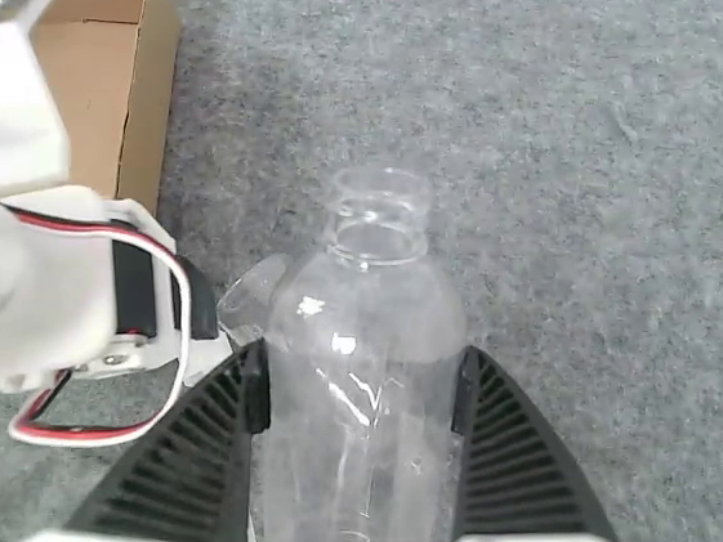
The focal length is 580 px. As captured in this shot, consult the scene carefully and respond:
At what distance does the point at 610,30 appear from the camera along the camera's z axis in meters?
0.365

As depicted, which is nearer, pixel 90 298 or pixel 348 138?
pixel 90 298

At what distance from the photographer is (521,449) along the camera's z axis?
100 millimetres

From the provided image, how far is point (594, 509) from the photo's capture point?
3.35 inches

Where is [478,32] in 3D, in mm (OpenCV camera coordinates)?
(72, -146, 356)

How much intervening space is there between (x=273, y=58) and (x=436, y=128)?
4.06 inches

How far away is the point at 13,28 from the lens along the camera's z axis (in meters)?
0.138

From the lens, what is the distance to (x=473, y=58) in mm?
348

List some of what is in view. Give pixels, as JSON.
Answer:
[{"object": "clear bottle", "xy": [360, 310]}]

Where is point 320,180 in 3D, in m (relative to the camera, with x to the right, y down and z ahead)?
(-0.022, -0.048, 0.308)

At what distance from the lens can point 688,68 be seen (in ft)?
1.173

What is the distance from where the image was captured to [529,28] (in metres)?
0.360

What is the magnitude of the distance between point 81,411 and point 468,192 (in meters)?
0.214

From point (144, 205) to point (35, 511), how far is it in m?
0.140

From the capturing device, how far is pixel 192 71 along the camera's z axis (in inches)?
13.14

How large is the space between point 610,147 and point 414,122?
113 millimetres
